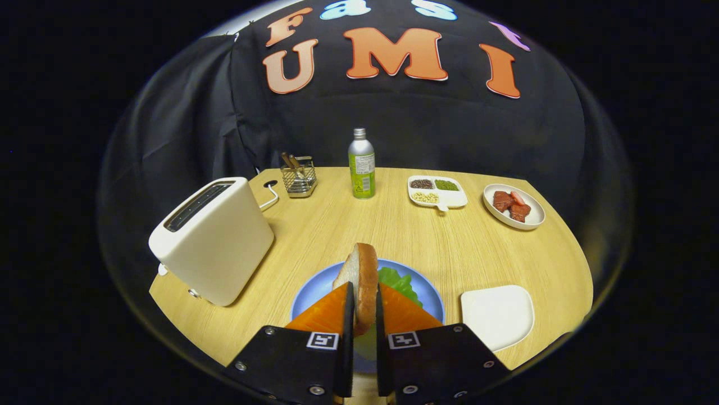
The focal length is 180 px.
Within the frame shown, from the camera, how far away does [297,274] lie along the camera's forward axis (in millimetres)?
288

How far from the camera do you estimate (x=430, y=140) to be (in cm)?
62.0

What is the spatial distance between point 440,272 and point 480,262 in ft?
0.29

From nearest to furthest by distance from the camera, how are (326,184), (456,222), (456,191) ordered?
1. (456,222)
2. (456,191)
3. (326,184)

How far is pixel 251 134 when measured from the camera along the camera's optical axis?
0.81 m

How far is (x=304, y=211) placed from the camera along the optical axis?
0.45m

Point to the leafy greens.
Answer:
[400,283]

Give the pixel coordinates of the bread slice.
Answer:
[364, 280]

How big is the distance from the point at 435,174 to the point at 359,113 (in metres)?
0.39

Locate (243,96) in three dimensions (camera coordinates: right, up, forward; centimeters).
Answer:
(-65.2, 70.6, 63.7)

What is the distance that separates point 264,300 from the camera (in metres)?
0.23

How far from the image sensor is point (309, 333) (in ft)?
0.21

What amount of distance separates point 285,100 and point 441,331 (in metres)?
0.96

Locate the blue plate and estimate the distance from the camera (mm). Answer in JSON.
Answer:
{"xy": [429, 298], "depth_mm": 221}

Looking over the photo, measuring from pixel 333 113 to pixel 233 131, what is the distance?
583 millimetres

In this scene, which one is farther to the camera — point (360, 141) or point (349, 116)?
point (349, 116)

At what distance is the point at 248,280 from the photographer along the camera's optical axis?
26.5 cm

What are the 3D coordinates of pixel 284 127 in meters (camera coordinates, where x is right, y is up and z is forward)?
(-0.393, 0.471, 0.766)

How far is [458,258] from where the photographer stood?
0.984 feet

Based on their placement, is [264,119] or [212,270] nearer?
[212,270]
